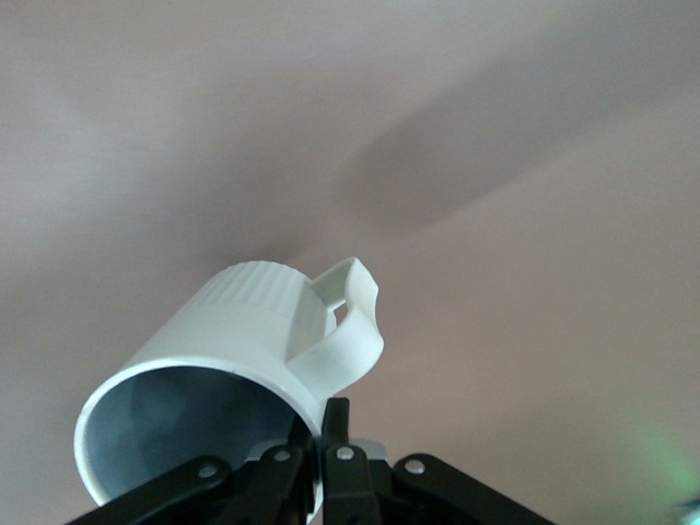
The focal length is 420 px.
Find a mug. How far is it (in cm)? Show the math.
Location: (254, 356)
Opposite edges: (75, 430), (374, 312)
Span in pixels = sqrt((374 - 75)**2 + (430 - 312)**2) = 321 px
True span ~ 10.8 cm
Distance = focal length * true span / span in pixels = 420 * 10.8 / 321 = 14.1 cm
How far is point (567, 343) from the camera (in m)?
0.39
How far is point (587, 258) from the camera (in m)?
0.35
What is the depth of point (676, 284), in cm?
36.8
